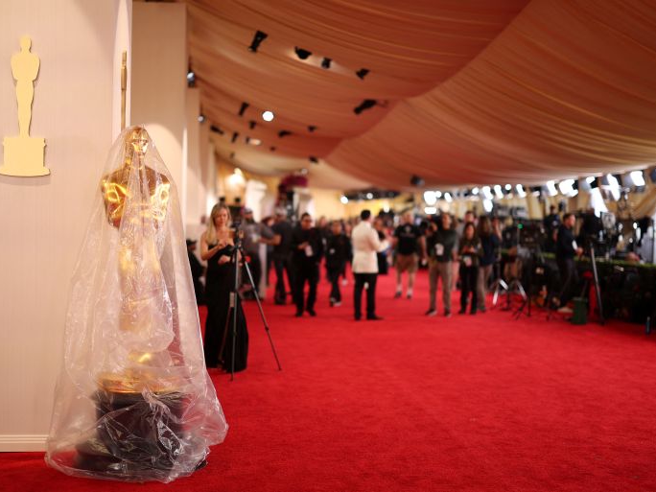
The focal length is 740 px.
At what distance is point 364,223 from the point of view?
410 inches

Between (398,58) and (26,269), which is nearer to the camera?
(26,269)

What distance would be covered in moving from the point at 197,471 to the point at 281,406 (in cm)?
158

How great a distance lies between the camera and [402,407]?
5.55m

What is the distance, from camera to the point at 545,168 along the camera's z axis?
13497 millimetres

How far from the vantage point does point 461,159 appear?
47.7 ft

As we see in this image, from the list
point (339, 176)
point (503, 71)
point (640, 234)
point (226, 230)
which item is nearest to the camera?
point (226, 230)

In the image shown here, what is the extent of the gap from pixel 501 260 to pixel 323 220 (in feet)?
22.7

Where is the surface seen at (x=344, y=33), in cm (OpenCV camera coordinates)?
(18, -226, 790)

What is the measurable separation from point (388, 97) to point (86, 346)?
805 cm

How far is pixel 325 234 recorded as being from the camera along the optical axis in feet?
60.7

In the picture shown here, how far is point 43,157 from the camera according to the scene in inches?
169

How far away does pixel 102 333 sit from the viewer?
397 cm

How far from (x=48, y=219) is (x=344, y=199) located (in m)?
30.5

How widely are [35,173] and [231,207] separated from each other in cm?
943

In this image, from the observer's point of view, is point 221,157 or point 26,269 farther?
point 221,157

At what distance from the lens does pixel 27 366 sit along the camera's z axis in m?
4.29

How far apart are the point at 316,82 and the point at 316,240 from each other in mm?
2335

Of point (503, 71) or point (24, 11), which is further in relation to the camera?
point (503, 71)

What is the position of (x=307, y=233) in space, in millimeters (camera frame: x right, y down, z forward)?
(-305, -184, 10958)

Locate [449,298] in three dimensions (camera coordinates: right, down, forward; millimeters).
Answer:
(1822, 793, 11181)

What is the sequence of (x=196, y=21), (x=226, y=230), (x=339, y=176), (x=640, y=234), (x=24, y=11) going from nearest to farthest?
(x=24, y=11)
(x=226, y=230)
(x=196, y=21)
(x=640, y=234)
(x=339, y=176)

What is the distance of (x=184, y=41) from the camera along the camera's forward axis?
9586mm
